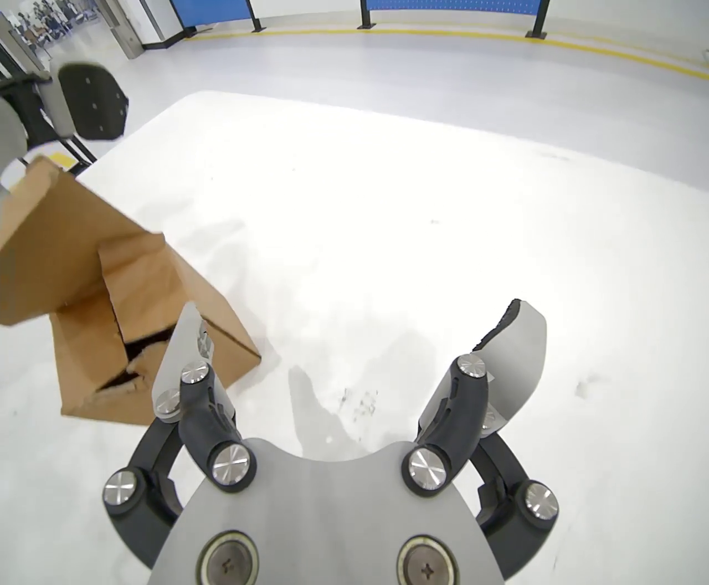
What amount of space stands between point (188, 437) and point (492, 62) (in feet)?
7.629

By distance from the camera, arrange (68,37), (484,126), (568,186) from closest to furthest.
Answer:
(568,186) → (484,126) → (68,37)

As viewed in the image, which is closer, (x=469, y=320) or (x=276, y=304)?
(x=469, y=320)

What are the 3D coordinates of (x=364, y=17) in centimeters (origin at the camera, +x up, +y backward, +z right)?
(223.8, -203.9, 27.0)

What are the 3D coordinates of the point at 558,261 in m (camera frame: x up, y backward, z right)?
(0.020, -0.193, 0.174)

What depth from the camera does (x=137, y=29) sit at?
9.922 feet

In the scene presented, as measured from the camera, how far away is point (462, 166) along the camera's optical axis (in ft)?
0.857

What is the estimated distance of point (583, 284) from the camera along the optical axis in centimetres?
18.0

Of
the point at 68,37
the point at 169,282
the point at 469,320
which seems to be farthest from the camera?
the point at 68,37

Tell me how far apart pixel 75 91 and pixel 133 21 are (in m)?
4.763

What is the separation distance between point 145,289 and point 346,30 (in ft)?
10.019

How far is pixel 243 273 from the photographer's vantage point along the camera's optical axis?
0.252 metres

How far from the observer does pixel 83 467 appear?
0.192 meters

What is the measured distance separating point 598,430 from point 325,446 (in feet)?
0.540

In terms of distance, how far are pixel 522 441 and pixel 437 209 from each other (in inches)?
7.45

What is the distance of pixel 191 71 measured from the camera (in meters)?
2.387

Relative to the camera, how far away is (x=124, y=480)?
65 millimetres

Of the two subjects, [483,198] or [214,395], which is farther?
[483,198]

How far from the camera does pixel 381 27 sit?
2.057 metres

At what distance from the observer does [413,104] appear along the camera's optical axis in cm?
144.7

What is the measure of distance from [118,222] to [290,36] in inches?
127.25

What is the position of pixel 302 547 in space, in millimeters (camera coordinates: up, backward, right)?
(-49, -48, -6)

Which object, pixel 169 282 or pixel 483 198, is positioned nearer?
pixel 169 282
